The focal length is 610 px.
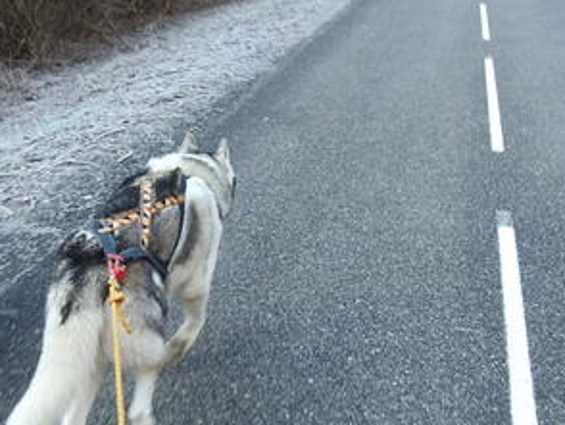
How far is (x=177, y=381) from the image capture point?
10.8ft

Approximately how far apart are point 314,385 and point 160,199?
1286mm

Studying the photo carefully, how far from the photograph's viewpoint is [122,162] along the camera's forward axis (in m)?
5.92

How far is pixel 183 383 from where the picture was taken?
329 centimetres

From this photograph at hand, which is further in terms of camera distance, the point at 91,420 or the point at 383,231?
the point at 383,231

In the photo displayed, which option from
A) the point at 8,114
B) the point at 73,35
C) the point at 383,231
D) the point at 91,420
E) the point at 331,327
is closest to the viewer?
the point at 91,420

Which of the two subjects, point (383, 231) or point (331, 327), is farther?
point (383, 231)

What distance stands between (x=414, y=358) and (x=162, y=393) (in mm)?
1405

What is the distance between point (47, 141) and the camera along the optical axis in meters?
6.58

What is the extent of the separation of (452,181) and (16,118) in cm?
559

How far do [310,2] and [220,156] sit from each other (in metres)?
13.0

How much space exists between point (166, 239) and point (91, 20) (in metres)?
9.97

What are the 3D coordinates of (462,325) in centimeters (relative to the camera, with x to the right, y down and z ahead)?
(104, 67, 390)

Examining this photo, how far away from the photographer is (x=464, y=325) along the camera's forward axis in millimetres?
3903

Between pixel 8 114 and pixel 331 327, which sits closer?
pixel 331 327

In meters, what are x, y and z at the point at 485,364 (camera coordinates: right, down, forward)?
(1.07, 0.82, 3.58)

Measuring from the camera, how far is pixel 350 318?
3897mm

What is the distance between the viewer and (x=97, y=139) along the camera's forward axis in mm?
6515

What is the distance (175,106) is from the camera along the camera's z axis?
7.67 metres

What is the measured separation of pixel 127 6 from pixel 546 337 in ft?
37.6

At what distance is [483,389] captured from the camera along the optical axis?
339cm

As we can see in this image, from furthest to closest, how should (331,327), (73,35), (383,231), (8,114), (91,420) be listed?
1. (73,35)
2. (8,114)
3. (383,231)
4. (331,327)
5. (91,420)

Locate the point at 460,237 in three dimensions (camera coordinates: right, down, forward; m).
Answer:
(1.31, 0.18, 4.94)
